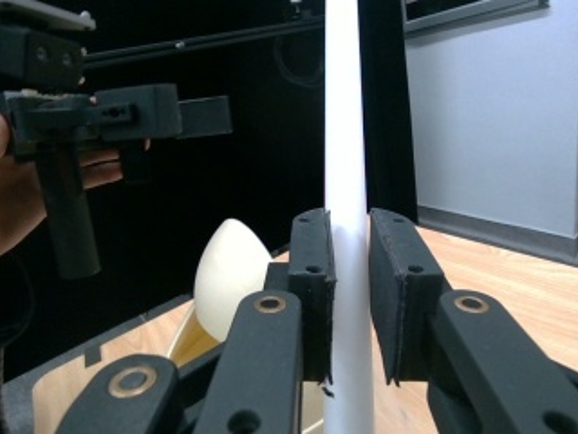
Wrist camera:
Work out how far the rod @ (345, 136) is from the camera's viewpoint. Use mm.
101 mm
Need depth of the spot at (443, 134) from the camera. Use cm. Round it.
178 cm
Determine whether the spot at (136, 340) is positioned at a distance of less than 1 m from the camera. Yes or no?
Yes
